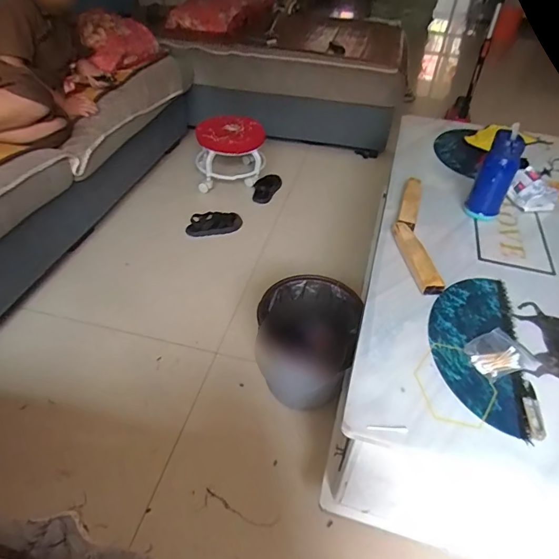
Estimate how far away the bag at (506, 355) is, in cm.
71.2
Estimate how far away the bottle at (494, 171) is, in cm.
98.7
